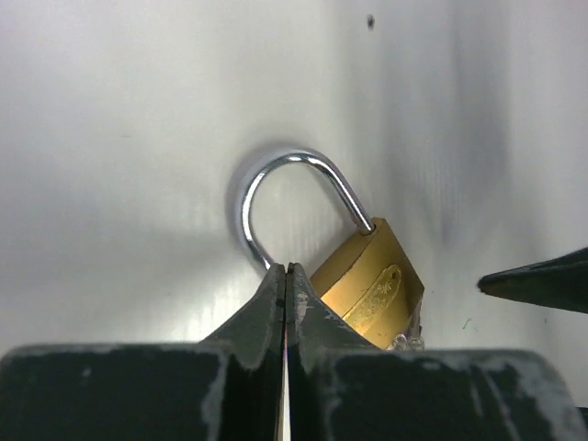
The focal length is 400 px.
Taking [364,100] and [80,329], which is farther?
[364,100]

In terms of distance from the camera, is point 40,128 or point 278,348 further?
point 40,128

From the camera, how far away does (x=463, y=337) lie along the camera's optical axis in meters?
0.25

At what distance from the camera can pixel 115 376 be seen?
3.2 cm

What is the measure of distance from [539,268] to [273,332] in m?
0.17

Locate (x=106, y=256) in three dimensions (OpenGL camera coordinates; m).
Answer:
(-0.066, -0.013, -0.138)

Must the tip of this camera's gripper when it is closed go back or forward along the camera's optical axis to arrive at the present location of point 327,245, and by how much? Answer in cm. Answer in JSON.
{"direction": "forward", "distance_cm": 4.0}

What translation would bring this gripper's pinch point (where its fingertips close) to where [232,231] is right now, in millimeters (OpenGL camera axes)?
(-22, 15, -14)

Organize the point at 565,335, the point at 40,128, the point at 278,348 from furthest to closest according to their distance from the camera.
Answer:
the point at 565,335, the point at 40,128, the point at 278,348

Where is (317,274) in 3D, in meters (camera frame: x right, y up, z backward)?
(0.011, -0.025, -0.186)

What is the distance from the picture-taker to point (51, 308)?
0.13 meters

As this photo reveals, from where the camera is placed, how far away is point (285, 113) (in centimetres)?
17.1

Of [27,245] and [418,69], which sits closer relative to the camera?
[27,245]

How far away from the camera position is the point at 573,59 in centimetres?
29.6

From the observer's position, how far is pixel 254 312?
97 mm

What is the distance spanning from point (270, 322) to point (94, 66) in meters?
0.10

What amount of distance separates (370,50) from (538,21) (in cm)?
15.8

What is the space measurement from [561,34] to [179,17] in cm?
28.0

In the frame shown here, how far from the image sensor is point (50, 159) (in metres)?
0.13

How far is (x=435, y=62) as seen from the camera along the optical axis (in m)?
0.22

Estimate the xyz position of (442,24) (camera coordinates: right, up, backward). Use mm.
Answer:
(82, 108, -218)

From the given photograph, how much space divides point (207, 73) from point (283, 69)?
3.4 cm

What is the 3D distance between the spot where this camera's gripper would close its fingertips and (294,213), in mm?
36

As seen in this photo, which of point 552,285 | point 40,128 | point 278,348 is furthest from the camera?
point 552,285

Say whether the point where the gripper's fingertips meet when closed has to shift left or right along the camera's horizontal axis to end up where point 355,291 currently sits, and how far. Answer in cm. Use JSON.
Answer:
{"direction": "right", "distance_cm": 3.0}

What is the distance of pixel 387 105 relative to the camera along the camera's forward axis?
20.1 cm

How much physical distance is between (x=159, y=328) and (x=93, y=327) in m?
0.02
